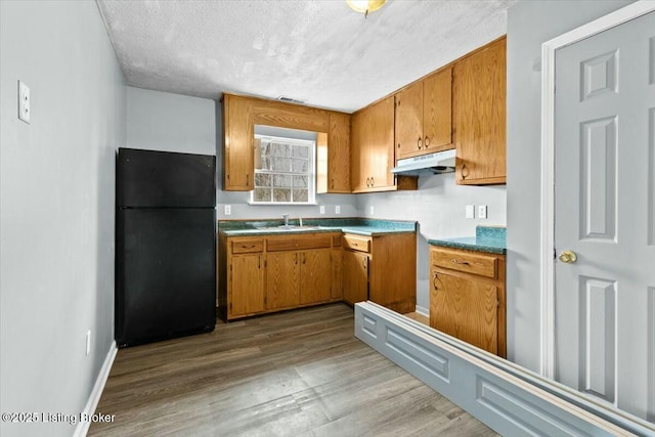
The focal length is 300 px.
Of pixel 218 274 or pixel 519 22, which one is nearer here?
pixel 519 22

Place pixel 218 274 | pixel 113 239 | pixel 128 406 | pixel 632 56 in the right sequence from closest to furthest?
pixel 632 56, pixel 128 406, pixel 113 239, pixel 218 274

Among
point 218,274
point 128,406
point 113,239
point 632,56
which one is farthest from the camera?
point 218,274

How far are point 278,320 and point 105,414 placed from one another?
1.63m

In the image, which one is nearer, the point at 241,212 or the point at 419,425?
the point at 419,425

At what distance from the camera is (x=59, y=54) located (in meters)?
1.26

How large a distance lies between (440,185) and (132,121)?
3343mm

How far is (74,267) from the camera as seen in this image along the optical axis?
4.77 feet

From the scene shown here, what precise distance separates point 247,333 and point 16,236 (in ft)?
7.23

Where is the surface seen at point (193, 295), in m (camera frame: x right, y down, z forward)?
(-1.22, 0.70, 2.78)

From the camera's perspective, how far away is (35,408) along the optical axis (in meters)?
1.03

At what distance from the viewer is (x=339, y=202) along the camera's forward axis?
4.44 m

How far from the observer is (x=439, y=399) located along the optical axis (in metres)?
1.83

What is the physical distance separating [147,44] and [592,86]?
3011 millimetres

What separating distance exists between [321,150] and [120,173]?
236cm

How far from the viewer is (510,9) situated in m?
2.00

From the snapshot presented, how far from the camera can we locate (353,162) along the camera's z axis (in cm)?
416

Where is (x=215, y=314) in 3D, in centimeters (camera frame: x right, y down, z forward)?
(-107, 92, 290)

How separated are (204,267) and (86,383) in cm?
127

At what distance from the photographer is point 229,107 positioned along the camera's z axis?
3412 millimetres

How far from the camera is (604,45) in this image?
1597 mm

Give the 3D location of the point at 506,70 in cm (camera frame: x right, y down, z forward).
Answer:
(131, -108, 222)

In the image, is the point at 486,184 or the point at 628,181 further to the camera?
the point at 486,184
